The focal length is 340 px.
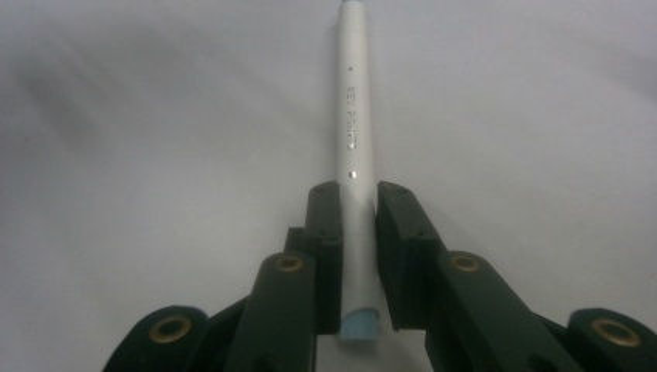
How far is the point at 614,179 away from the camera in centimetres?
11.7

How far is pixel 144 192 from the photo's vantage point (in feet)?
0.413

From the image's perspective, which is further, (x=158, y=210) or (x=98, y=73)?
(x=98, y=73)

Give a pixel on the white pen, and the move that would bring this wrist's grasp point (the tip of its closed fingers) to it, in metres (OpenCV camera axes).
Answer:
(354, 140), offset (-0.001, -0.021, -0.006)

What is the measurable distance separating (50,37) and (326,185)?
178mm

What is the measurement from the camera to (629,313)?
0.097 metres

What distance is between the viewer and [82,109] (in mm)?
147

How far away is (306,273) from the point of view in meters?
0.064

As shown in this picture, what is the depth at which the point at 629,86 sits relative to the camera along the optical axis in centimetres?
13.6

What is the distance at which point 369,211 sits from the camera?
9.1cm

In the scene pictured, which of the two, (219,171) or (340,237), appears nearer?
(340,237)

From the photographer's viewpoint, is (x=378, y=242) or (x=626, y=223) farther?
(x=626, y=223)

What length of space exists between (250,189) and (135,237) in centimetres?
4.3

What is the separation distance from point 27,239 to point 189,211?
0.059 meters

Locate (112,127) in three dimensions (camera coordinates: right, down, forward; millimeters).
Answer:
(-91, -25, 142)

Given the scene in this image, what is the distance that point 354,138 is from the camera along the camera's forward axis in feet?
0.349

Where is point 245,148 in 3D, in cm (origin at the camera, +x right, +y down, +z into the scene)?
(-3.3, -1.5, 13.3)

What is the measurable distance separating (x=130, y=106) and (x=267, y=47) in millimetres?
67
